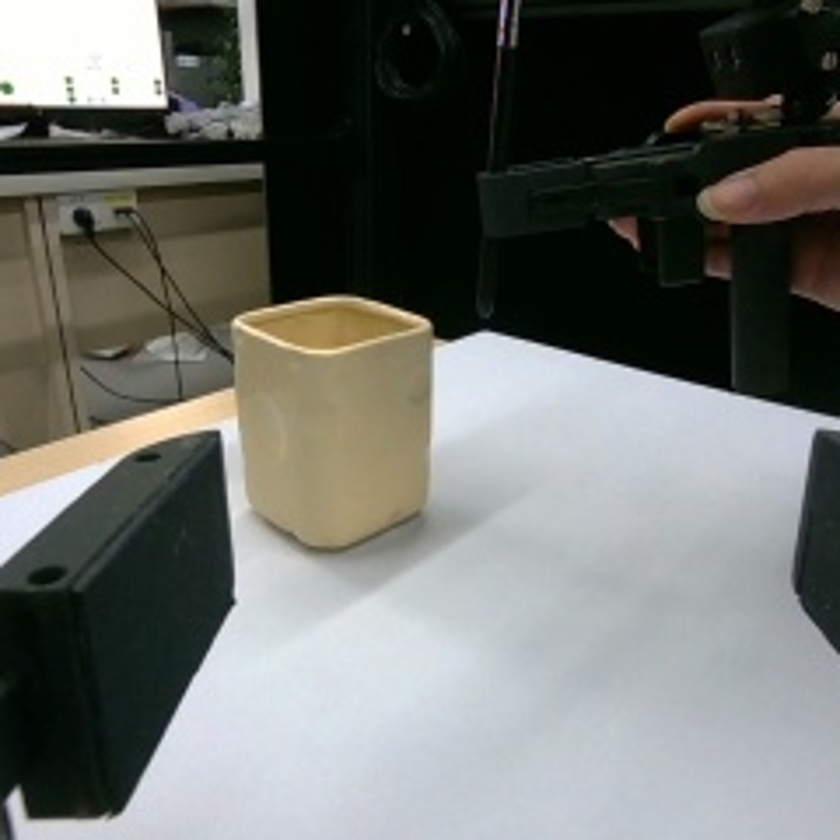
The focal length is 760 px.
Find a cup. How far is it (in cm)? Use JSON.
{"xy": [334, 421], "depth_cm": 34.9}
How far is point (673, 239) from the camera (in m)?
0.294
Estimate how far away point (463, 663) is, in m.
0.313
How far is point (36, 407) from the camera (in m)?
1.724
